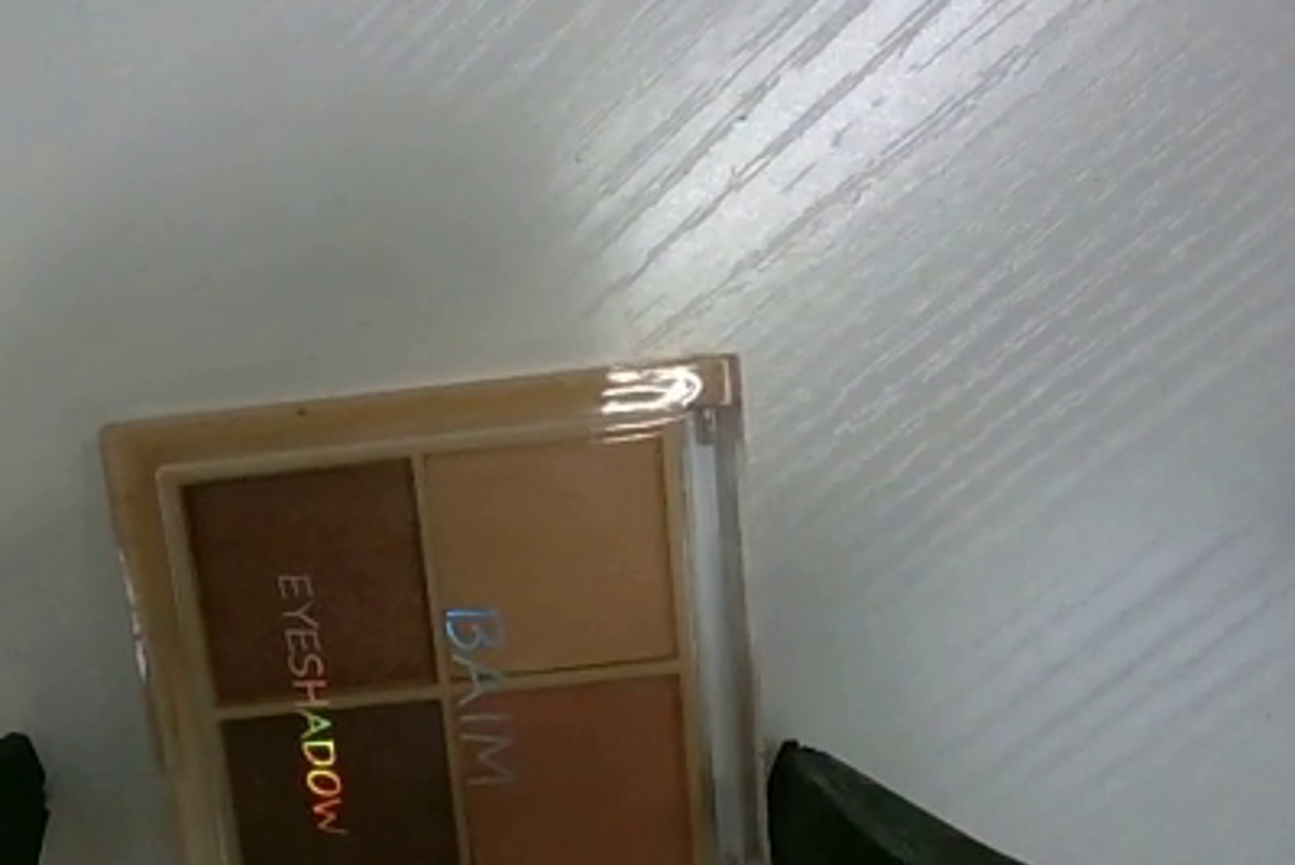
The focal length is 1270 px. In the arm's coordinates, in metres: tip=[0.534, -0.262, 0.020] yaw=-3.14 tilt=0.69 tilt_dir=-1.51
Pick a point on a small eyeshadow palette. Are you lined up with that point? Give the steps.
Small eyeshadow palette: pixel (432, 672)
Spot straight below the gripper: (401, 768)
Offset right in the picture ≈ 0.005 m
Offset up in the picture ≈ 0.014 m
Picture right, in the arm's axes = (cos(yaw), sin(yaw)) = (cos(-3.14), sin(-3.14)) = (-1.000, -0.002)
Picture up, in the arm's axes = (-sin(yaw), cos(yaw)) = (0.002, -1.000)
Move = offset right · picture right + offset up · picture up = 0.005 · (-1.000, -0.002) + 0.014 · (0.002, -1.000) = (-0.005, -0.014) m
Goal = tip + move = (0.534, -0.262) + (-0.005, -0.014) = (0.529, -0.276) m
Distance to move = √((-0.005)² + (-0.014)²) = 0.015 m
Lined up (within 0.02 m)? 0.015 < 0.02, so yes
